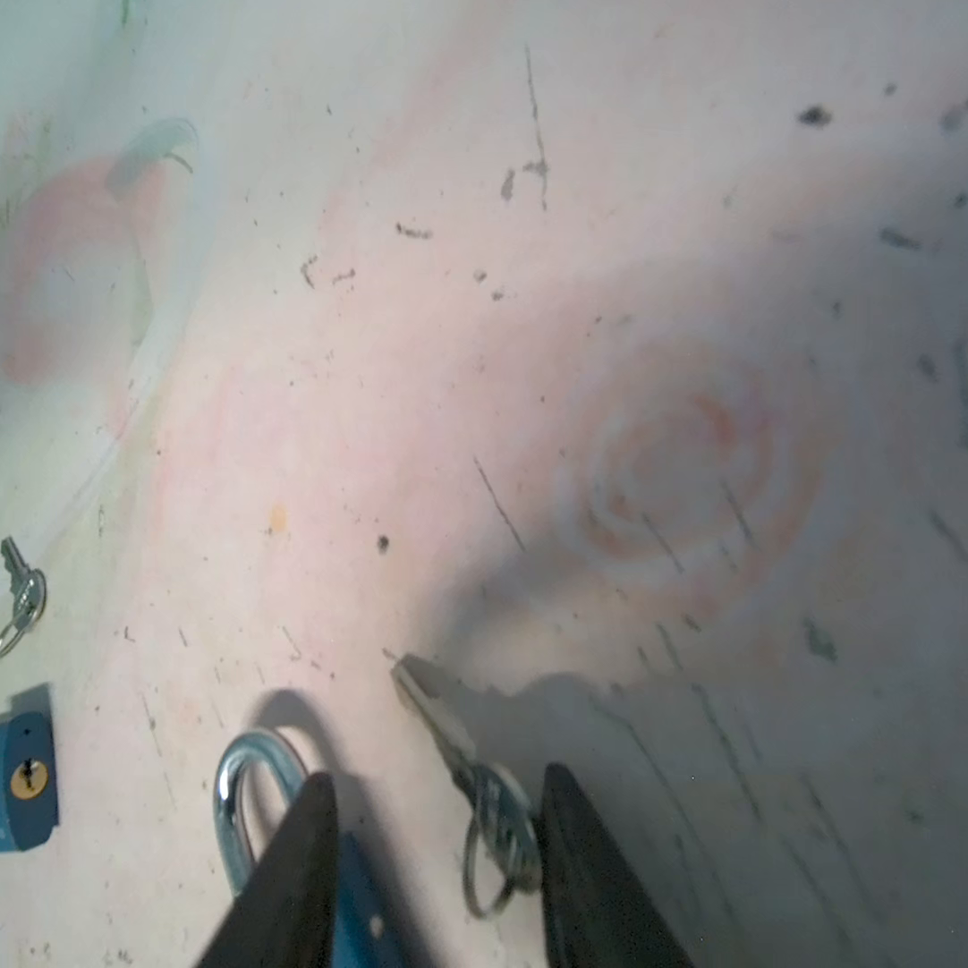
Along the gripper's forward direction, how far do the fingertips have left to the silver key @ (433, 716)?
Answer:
about 1.9cm
